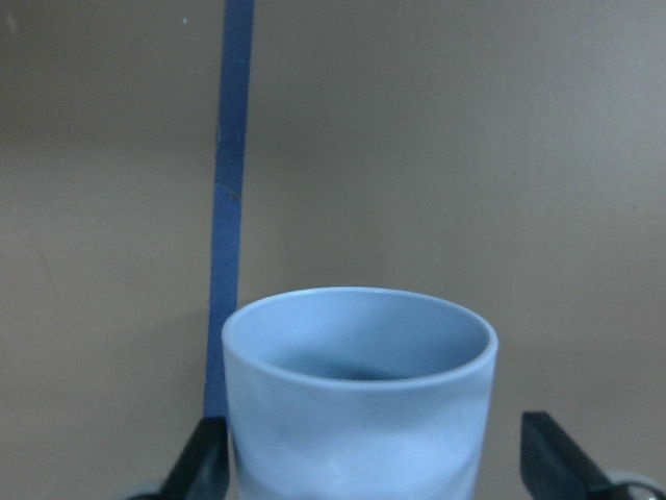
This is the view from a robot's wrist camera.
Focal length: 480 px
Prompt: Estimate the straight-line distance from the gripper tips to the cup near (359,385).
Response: ~1.5 in

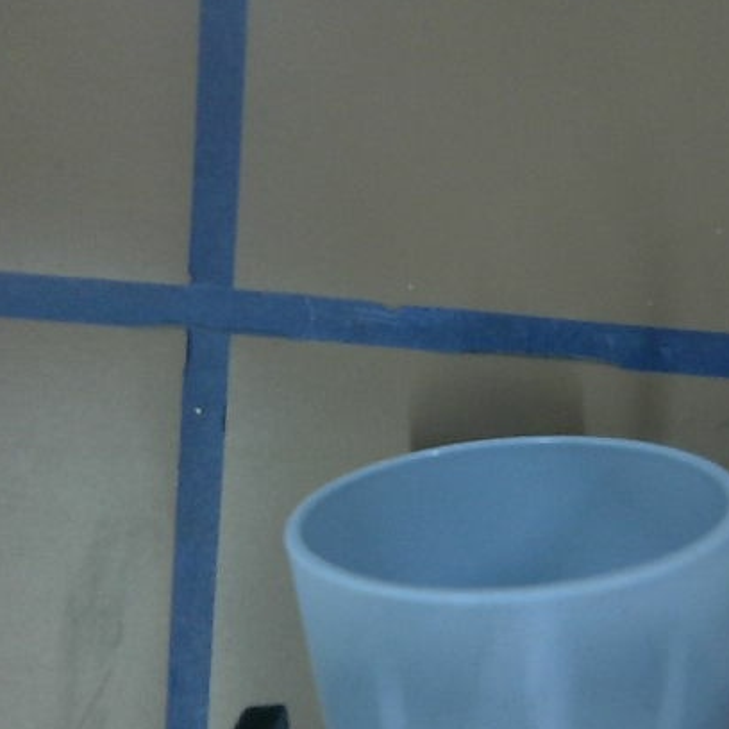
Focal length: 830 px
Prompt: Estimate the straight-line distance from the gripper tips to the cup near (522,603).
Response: ~1.6 in

